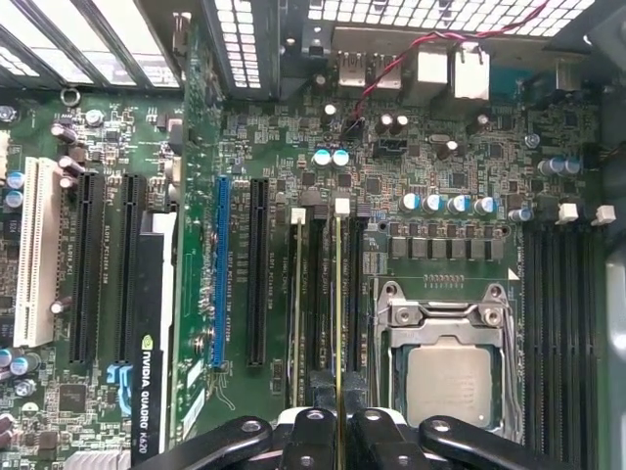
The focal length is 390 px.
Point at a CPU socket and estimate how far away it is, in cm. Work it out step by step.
Location: (450, 376)
Edge pixels: (375, 358), (510, 361)
Span in the image = sqrt((510 - 375)**2 + (361 - 358)**2) = 135 px
Actual span ~ 7.0 cm
Distance = focal length * actual span / span in the image = 390 * 7.0 / 135 = 20.2 cm
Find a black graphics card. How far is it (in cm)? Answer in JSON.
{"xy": [148, 324], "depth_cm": 12.2}
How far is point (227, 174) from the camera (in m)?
0.196
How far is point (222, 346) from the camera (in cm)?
18.6
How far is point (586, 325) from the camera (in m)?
0.202
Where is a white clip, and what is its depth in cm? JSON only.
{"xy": [341, 206], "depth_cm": 18.0}
